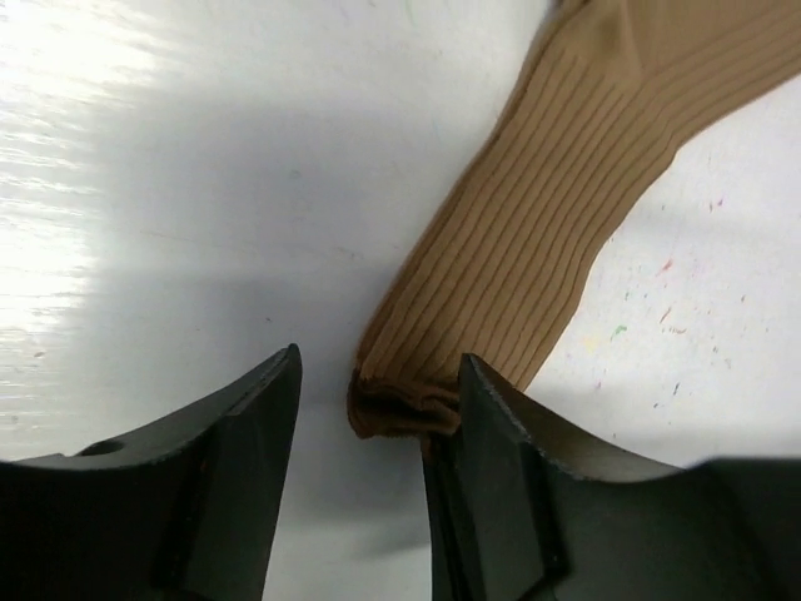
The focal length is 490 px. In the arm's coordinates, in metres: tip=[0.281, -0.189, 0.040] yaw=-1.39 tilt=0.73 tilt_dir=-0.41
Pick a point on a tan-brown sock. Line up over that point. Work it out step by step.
Tan-brown sock: pixel (623, 78)
Spot straight below the gripper: (343, 329)
Offset right in the image ≈ 0.115 m
Offset up in the image ≈ 0.091 m
Image right, in the arm's axes = (cos(yaw), sin(yaw)) = (cos(-1.39), sin(-1.39)) = (0.180, -0.984)
Image up, in the arm's axes = (-sin(yaw), cos(yaw)) = (0.984, 0.180)
Move = offset right × image right + offset up × image up = 0.115 × (0.180, -0.984) + 0.091 × (0.984, 0.180) = (0.110, -0.097) m
Target = tip + move = (0.281, -0.189) + (0.110, -0.097) = (0.391, -0.286) m
Length of the move = √(0.110² + (-0.097)²) = 0.147 m
Lined up already (within 0.02 m)? 0.147 ≥ 0.02, so no
